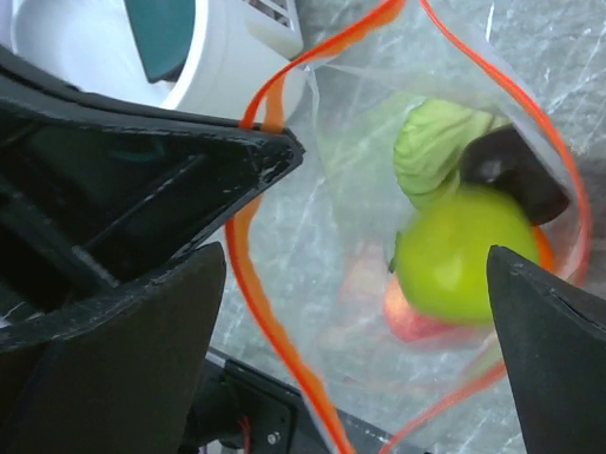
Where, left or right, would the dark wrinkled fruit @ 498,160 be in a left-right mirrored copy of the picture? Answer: left
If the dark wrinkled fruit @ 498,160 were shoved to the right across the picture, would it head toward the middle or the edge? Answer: the edge
